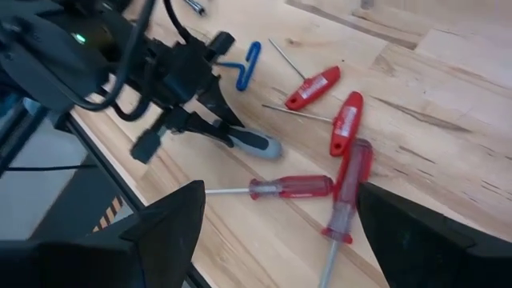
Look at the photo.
Do the fingers need to come up or go down in the wrist cam's view to aim at the red screwdriver at (317, 84)? -> up
How far must you still advance to be level with the red screwdriver at (317, 84), in cm? -> 22.0
My fingers vs the red screwdriver at (317, 84): how far apart, left to right, in cm? -> right by 6.1
